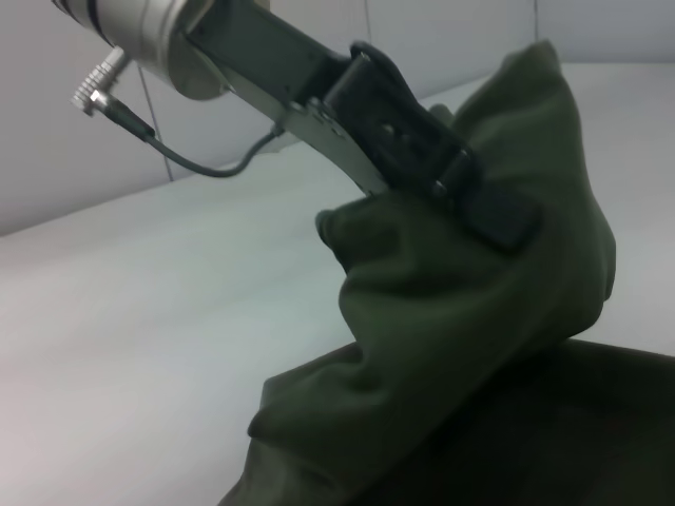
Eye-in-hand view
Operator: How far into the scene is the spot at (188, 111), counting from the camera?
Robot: 881 millimetres.
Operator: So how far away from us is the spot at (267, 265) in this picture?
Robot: 586 millimetres.
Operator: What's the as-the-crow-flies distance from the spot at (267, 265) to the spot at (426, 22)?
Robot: 661 millimetres.
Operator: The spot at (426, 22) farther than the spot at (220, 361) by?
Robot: 620 millimetres.
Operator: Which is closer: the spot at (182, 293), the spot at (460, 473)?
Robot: The spot at (460, 473).
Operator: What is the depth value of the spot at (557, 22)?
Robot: 1166 millimetres.
